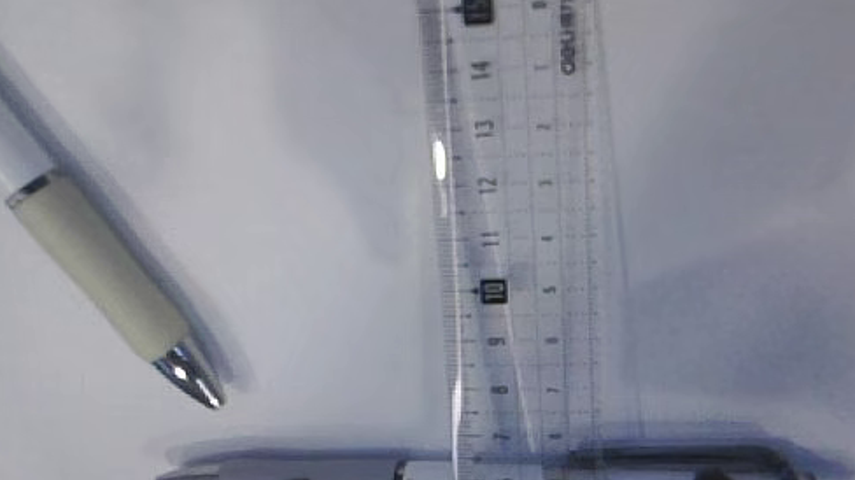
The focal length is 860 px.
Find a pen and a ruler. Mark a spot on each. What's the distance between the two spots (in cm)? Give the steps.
Pen: at (14, 162), depth ≈ 16.2 cm
Ruler: at (512, 55), depth ≈ 15.1 cm
Gap in the image plane ≈ 9.4 cm
Depth gap = 16.2 − 15.1 = 1.1 cm
Total distance = √(gap in the image plane² + depth gap²) = √(9.4² + 1.1²) = 9.5 cm
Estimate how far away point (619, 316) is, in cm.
16.8
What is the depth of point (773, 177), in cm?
15.4
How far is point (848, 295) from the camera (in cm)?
16.1
